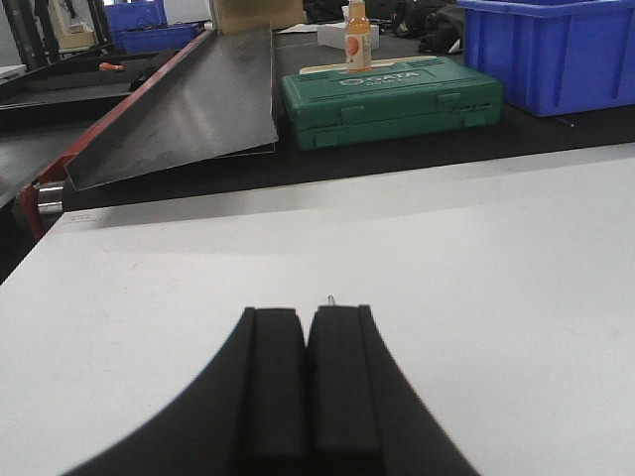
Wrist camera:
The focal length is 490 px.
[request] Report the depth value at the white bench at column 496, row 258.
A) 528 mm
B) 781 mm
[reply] A) 528 mm
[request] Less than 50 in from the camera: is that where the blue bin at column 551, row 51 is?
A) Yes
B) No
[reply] A) Yes
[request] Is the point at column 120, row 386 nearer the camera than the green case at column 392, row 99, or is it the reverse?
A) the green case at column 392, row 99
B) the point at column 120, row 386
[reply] B) the point at column 120, row 386
